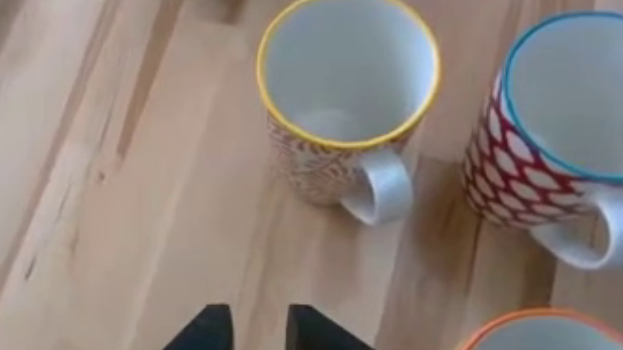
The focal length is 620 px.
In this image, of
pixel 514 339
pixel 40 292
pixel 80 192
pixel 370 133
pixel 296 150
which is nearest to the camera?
pixel 514 339

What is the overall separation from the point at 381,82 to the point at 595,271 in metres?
0.162

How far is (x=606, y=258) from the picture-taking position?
28.8cm

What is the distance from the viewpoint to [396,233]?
1.233ft

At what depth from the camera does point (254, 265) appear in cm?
36.3

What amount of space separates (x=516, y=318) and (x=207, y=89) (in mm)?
243

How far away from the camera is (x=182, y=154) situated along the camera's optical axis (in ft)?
1.275

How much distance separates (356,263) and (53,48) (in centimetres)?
25.5

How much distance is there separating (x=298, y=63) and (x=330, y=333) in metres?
0.258

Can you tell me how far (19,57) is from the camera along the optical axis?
0.410 meters

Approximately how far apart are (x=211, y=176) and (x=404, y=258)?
127mm

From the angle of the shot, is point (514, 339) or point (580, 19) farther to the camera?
point (580, 19)

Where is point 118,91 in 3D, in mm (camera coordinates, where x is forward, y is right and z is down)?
(404, -131, -56)

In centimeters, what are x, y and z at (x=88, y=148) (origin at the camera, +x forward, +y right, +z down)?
(38.6, -14.6, -1.8)

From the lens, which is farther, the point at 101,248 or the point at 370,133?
the point at 370,133

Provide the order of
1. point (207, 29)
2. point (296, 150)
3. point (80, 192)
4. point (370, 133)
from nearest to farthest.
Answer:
point (296, 150)
point (80, 192)
point (370, 133)
point (207, 29)

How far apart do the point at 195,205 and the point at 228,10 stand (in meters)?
0.146

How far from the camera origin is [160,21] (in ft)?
1.402

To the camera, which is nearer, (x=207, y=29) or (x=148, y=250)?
(x=148, y=250)

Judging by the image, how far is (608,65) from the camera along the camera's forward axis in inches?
12.69

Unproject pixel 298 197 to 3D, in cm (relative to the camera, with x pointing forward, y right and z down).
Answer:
(38.1, -1.0, 1.4)

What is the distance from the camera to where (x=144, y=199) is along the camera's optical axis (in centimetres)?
37.5

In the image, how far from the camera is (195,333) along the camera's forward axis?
0.088 metres
